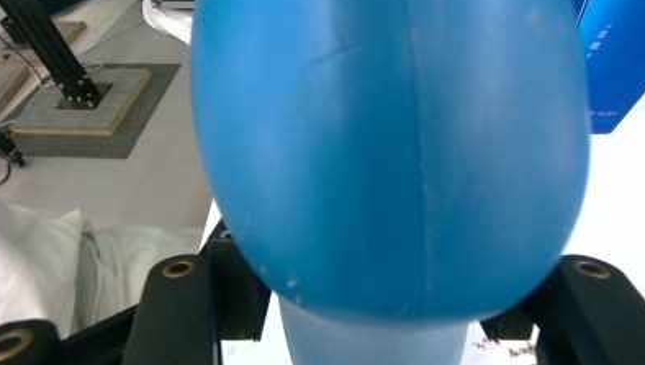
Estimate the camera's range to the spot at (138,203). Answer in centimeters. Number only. 118.2
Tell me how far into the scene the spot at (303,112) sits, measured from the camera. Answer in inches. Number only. 1.8
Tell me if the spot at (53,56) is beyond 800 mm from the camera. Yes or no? yes
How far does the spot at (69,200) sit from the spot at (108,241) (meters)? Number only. 0.989
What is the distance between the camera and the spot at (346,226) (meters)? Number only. 0.049
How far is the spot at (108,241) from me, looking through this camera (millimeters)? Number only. 420
